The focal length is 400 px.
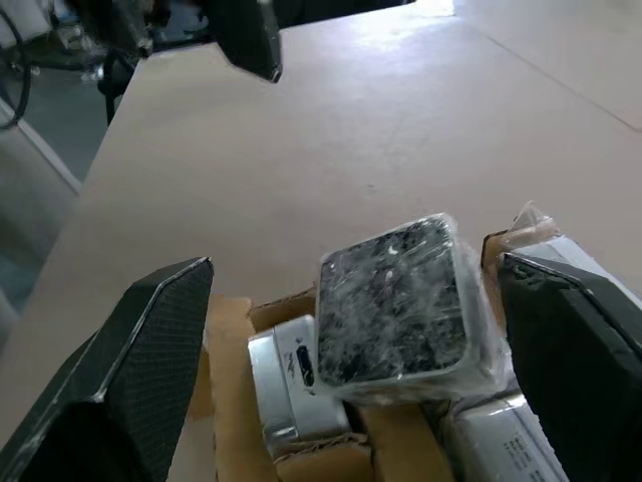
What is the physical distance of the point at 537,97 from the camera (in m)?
0.288

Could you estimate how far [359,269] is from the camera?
0.389 ft

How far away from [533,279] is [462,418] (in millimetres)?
44

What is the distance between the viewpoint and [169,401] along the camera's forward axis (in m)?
0.071

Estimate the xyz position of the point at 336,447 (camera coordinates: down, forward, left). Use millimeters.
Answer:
(55, 103, -5)

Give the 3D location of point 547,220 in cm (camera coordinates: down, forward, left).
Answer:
(-0.6, 13.9, -8.0)

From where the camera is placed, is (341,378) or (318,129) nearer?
(341,378)

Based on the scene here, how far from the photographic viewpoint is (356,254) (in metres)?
0.123

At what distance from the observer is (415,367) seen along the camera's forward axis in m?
0.093

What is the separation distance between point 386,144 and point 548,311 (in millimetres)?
213

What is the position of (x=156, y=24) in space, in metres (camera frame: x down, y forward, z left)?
(-0.101, 0.188, 0.077)

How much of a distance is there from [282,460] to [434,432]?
42 mm

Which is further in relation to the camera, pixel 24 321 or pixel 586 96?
pixel 586 96

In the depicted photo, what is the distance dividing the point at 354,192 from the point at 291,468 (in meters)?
0.167

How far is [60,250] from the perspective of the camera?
0.803ft

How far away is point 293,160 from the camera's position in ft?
0.910

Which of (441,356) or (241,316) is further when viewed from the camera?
(241,316)

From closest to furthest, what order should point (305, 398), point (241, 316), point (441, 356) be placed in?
point (441, 356)
point (305, 398)
point (241, 316)

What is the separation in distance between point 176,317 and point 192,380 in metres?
0.016

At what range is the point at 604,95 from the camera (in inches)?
10.85

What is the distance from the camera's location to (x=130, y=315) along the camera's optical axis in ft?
0.218

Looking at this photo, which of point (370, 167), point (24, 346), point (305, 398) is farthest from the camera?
point (370, 167)

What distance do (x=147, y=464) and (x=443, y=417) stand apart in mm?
77
